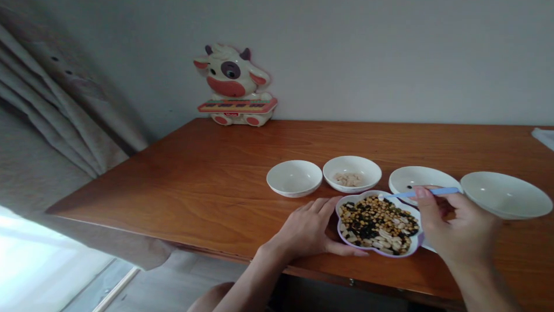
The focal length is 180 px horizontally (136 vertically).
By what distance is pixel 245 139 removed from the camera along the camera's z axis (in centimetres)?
68.2

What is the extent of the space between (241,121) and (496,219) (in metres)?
0.743

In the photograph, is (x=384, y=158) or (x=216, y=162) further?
(x=216, y=162)

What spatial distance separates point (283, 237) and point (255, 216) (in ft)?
0.380

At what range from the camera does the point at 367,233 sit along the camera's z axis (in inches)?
10.46

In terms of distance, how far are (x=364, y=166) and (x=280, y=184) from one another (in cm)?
19.2

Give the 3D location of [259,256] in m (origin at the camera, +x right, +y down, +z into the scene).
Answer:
(-0.026, 0.200, 0.263)

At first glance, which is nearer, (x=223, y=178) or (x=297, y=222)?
(x=297, y=222)

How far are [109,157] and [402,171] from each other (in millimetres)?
816

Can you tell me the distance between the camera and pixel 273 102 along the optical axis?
0.676 m

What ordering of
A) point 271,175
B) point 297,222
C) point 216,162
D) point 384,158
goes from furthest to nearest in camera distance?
1. point 216,162
2. point 384,158
3. point 271,175
4. point 297,222

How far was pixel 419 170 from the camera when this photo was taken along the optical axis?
31.6cm

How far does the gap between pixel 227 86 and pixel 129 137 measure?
38.9 centimetres

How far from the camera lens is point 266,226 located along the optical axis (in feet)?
1.142

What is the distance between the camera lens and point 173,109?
2.904 feet

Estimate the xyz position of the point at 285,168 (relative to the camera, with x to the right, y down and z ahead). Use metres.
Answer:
(0.020, 0.038, 0.402)

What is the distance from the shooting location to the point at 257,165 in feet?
1.730

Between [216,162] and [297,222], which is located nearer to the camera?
[297,222]

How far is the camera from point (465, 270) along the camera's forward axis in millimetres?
156

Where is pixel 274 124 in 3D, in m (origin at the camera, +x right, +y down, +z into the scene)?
(-0.005, -0.161, 0.734)

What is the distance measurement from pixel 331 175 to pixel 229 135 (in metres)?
0.482

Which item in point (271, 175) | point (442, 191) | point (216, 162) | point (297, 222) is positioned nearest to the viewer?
point (442, 191)

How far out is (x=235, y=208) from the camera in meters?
0.404
